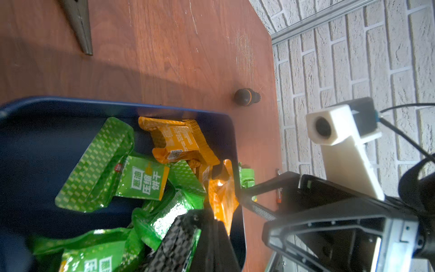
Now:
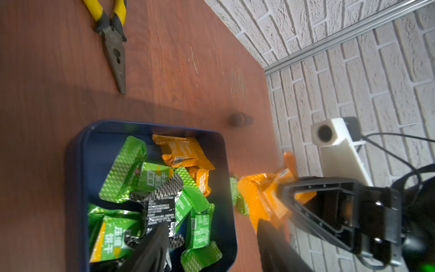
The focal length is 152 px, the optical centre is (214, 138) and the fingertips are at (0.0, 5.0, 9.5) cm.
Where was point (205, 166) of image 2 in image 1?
[208, 160]
